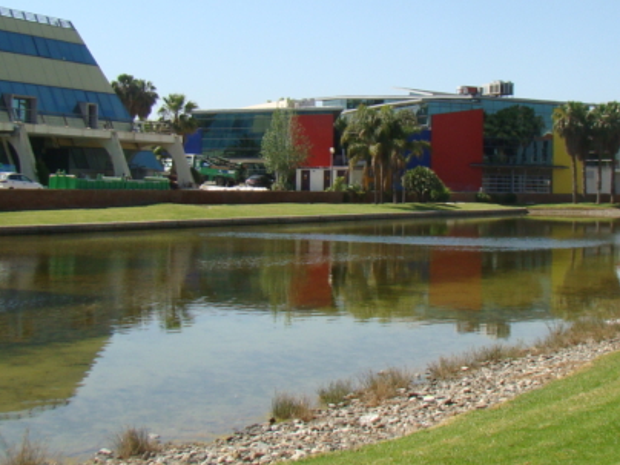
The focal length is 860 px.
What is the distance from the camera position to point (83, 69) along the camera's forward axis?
242 feet

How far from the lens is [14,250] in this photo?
38.2 m

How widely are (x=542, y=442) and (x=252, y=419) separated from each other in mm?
5858

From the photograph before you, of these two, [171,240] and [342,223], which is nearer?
[171,240]

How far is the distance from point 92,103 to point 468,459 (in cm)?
6784

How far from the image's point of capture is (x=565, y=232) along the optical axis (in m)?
58.8

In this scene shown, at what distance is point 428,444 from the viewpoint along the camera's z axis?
942 cm

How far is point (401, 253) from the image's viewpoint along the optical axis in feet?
135

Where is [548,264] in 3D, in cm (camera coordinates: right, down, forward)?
(1030, 139, 3676)

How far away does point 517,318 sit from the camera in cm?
2279

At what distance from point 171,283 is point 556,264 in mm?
16981

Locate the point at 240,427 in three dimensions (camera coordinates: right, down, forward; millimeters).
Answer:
(-1005, 2833, 12877)

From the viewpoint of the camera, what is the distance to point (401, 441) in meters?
10.1

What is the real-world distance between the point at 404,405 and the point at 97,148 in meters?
63.8

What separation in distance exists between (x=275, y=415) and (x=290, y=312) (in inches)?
426

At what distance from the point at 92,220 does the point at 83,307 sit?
26.9 m

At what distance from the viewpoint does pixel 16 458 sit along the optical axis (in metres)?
11.0

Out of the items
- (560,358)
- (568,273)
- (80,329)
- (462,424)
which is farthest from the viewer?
(568,273)

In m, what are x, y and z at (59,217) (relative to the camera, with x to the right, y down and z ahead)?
(-14.15, -0.92, 49.78)

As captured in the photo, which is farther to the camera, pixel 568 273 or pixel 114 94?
pixel 114 94

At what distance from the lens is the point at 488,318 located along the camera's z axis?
22787 millimetres

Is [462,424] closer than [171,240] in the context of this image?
Yes

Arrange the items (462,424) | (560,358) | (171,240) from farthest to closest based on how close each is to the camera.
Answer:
(171,240) > (560,358) > (462,424)
